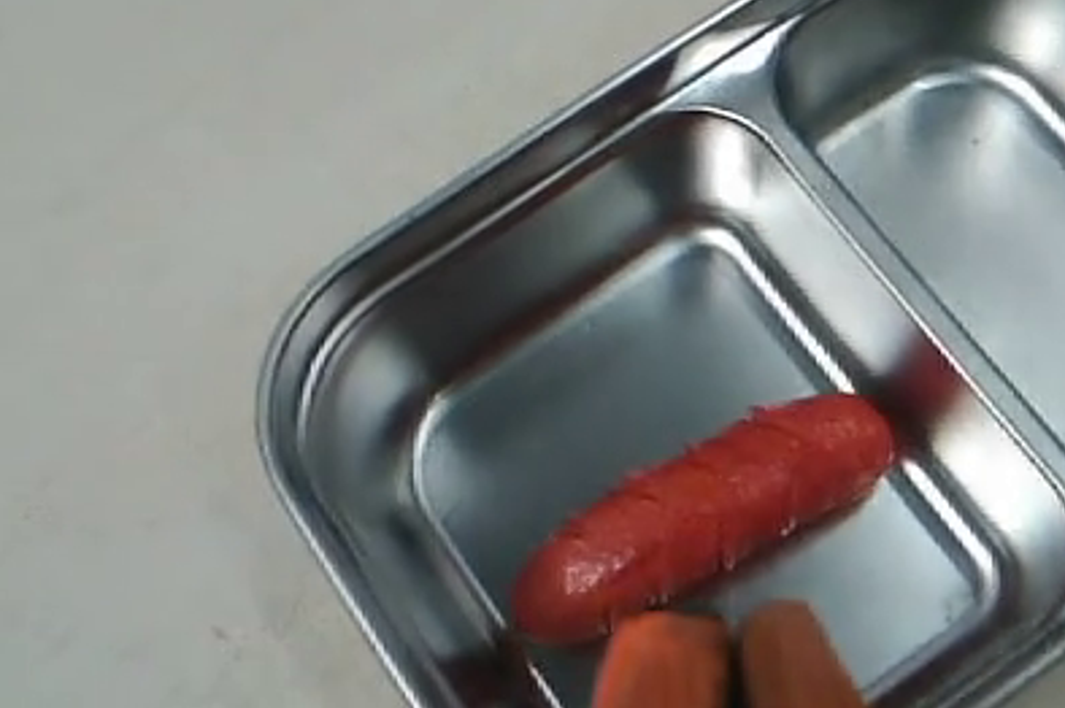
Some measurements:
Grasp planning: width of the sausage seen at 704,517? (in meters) 0.030 m
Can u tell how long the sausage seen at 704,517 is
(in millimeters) 98 mm
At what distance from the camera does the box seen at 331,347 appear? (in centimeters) 27.9 cm
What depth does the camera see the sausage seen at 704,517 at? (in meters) 0.297 m
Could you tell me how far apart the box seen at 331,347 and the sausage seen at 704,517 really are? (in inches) 3.5 in
